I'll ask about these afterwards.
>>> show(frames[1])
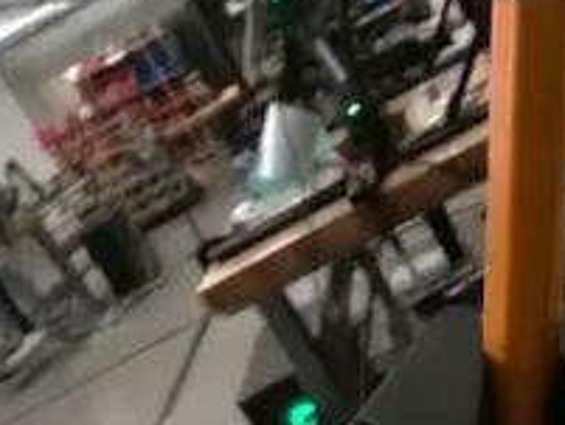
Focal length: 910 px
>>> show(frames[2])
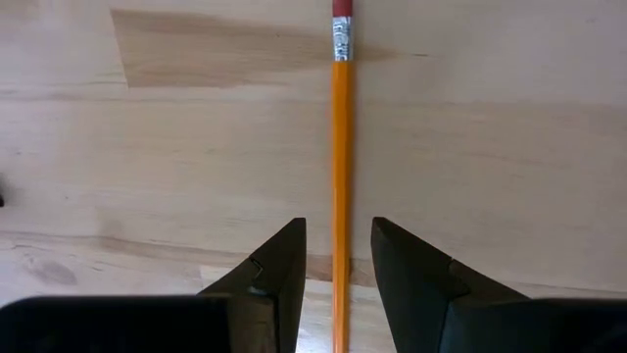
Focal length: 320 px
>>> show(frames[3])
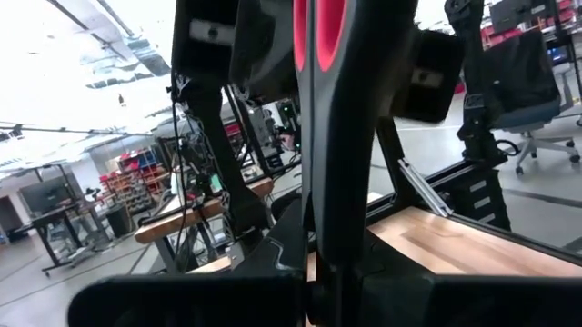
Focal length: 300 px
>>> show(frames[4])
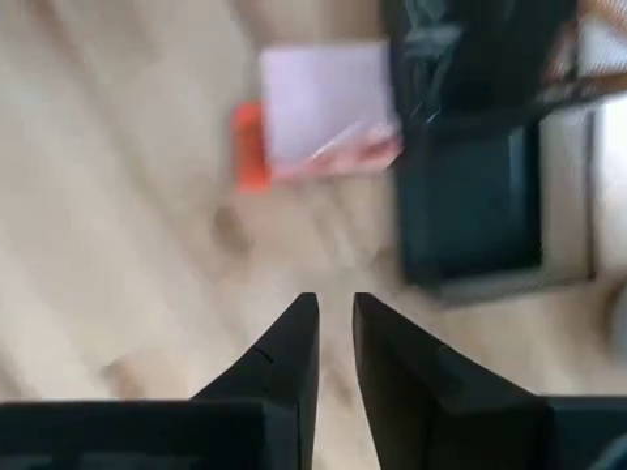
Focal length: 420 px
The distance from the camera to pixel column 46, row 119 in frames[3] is four hundred forty-eight centimetres.
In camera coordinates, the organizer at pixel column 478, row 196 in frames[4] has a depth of twenty-eight centimetres.
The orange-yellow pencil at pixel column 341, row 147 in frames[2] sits thirteen centimetres from the camera.
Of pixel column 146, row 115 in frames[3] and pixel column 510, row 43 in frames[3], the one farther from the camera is pixel column 146, row 115 in frames[3].
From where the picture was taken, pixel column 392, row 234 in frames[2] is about nine centimetres away.
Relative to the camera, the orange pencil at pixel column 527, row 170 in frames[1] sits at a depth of eight centimetres.
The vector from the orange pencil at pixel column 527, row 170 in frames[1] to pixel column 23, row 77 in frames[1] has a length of five hundred seventy-one centimetres.
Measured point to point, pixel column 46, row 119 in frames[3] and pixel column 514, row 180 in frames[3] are six hundred one centimetres apart.
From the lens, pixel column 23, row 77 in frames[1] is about five hundred fifty-four centimetres away.
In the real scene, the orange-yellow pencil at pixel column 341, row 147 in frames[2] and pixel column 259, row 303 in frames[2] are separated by nine centimetres, point to point.
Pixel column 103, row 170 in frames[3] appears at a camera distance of four hundred ninety-four centimetres.
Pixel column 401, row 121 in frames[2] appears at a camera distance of twelve centimetres.
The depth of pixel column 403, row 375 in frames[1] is eight centimetres.
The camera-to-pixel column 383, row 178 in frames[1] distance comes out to one hundred sixty-eight centimetres.
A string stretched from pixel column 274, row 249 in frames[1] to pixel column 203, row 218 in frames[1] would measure four hundred thirteen centimetres.
